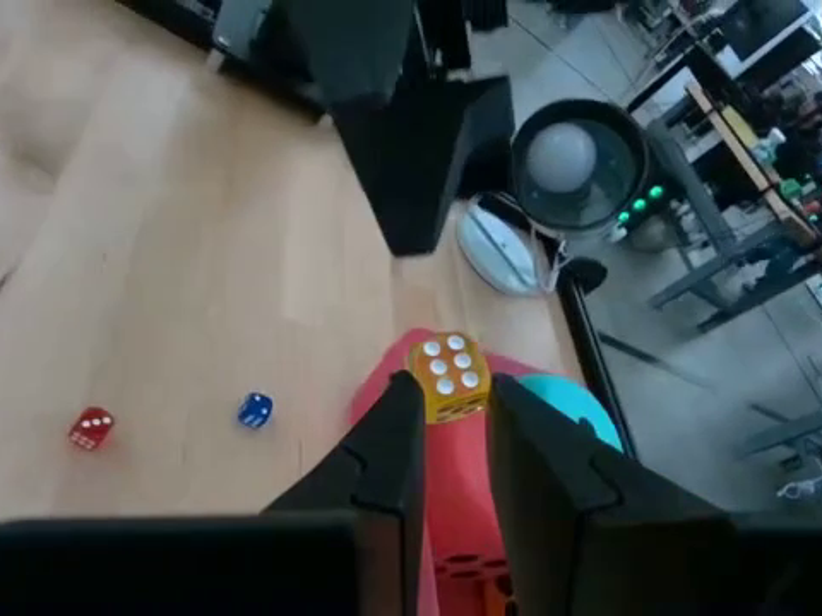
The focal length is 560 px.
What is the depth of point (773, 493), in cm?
290.0
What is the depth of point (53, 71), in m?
0.358
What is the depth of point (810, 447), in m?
2.925
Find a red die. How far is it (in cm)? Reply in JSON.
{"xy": [95, 421], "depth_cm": 24.8}
